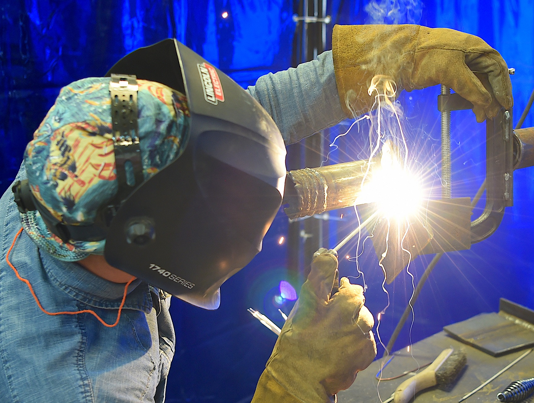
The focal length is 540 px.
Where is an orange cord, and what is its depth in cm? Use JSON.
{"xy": [66, 312], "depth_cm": 70.9}
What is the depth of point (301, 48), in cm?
132.4
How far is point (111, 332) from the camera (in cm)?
73.3
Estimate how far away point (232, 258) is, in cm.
69.4
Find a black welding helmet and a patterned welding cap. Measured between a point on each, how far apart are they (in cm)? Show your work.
Black welding helmet: pixel (200, 184), depth ≈ 62.4 cm
Patterned welding cap: pixel (91, 156), depth ≈ 60.5 cm
Gap in the image plane ≈ 12.4 cm
Depth gap = 62.4 − 60.5 = 1.9 cm
Total distance = √(gap in the image plane² + depth gap²) = √(12.4² + 1.9²) = 12.5 cm
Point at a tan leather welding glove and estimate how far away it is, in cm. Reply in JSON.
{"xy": [418, 64], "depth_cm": 92.5}
